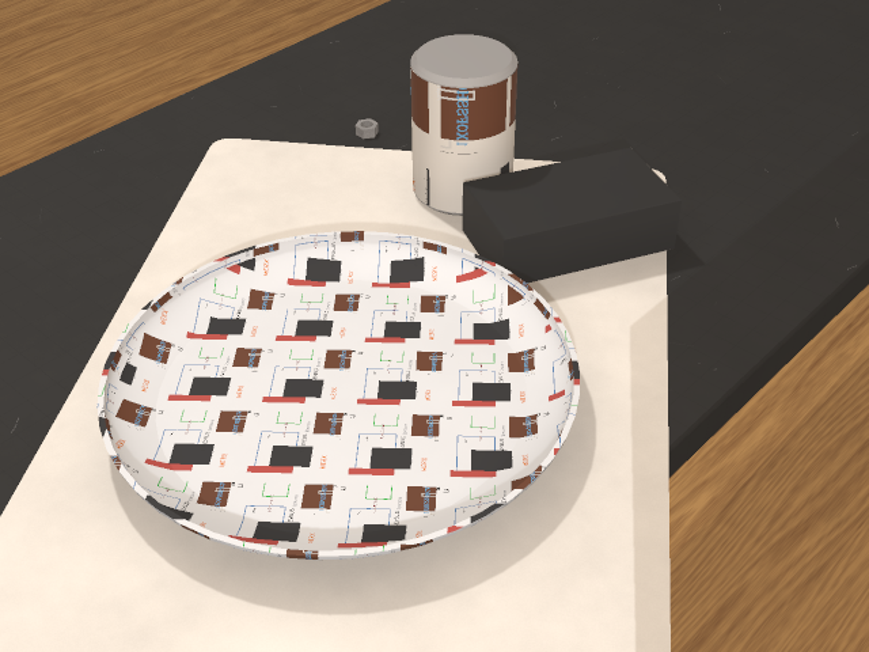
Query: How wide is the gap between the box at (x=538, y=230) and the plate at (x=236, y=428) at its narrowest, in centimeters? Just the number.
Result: 0.7
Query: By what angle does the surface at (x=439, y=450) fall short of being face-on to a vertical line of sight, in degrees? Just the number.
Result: 0
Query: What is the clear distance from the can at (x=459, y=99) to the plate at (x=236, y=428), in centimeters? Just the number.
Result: 6.3
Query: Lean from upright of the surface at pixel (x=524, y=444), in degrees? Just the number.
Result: 68
